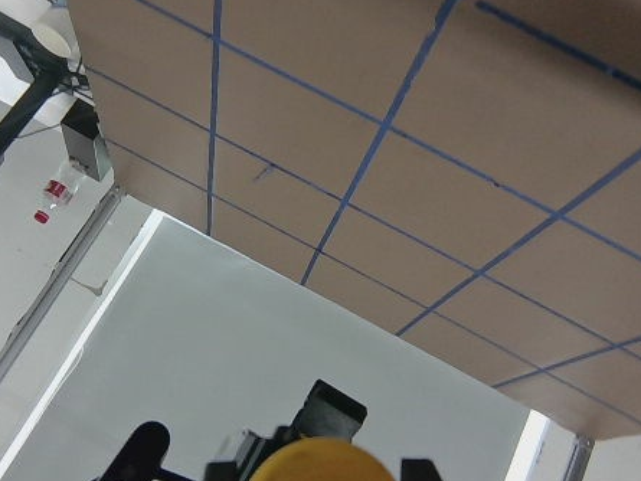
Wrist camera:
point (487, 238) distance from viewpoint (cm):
97
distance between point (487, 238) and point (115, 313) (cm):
183
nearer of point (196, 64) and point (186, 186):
point (196, 64)
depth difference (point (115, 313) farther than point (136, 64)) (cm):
148
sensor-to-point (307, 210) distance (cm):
116
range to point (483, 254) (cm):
102
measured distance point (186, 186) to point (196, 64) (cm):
44
